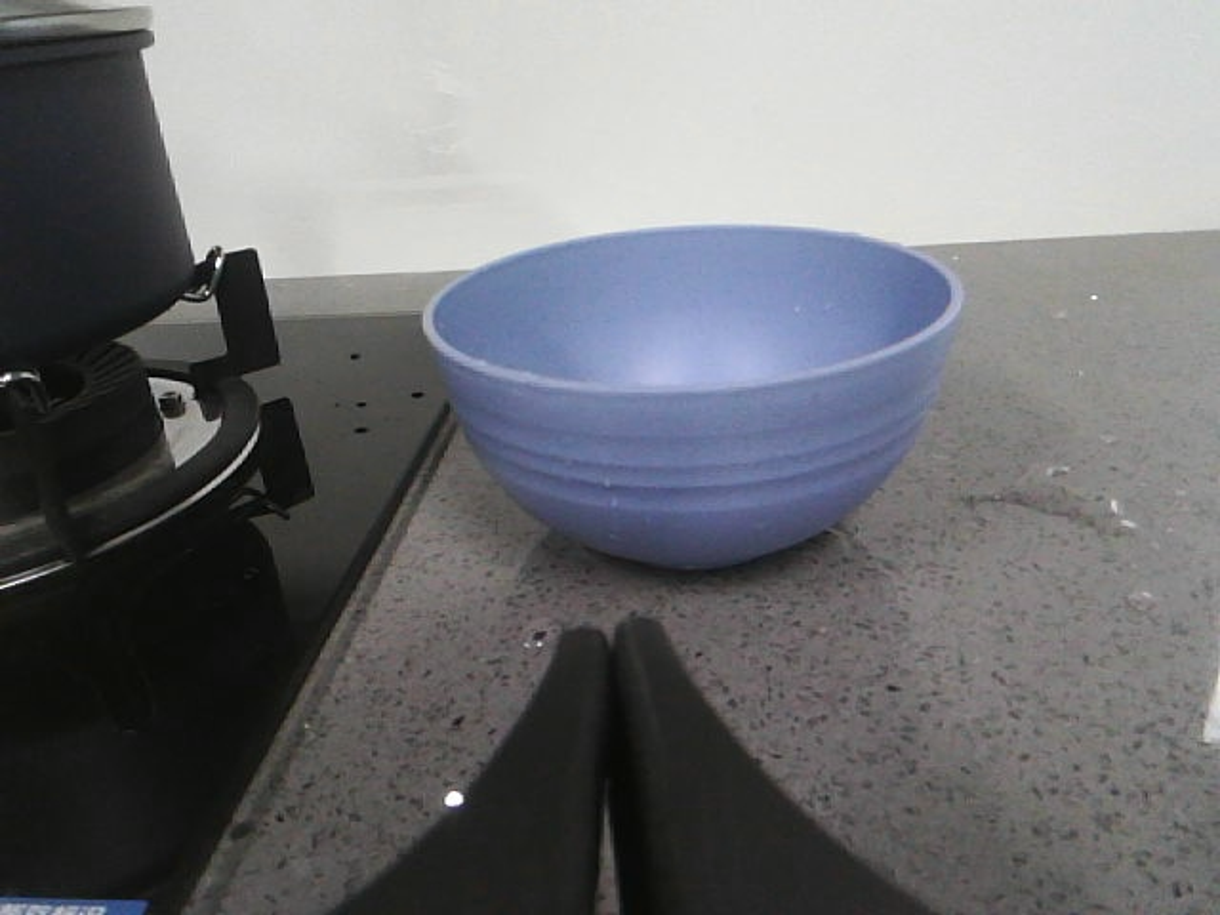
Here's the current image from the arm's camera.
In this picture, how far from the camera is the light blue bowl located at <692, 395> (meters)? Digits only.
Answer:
0.202
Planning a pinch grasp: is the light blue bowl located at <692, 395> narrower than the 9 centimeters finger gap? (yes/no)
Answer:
no
